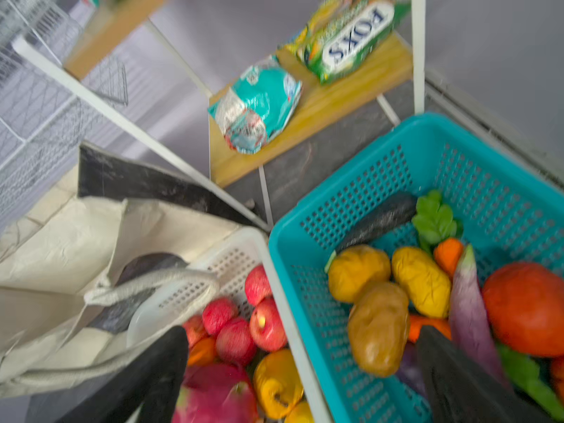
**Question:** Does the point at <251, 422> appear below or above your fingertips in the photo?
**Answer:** Below

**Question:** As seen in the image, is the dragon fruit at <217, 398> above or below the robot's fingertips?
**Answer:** Below

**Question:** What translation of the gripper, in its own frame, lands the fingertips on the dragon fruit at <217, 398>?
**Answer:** Left: 0.089 m, down: 0.203 m, forward: 0.079 m

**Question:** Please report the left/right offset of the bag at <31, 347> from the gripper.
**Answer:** Left: 0.284 m

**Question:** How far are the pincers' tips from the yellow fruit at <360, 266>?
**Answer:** Approx. 0.218 m

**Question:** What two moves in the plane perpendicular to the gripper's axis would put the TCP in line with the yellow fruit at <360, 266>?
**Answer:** Right: 0.077 m, down: 0.112 m

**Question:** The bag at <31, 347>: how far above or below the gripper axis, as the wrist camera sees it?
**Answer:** Down: 0.153 m

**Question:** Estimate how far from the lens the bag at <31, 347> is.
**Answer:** Approx. 0.251 m

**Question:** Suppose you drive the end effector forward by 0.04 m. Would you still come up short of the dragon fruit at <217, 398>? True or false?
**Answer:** True

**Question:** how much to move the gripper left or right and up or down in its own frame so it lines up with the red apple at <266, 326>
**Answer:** Left: 0.044 m, down: 0.194 m

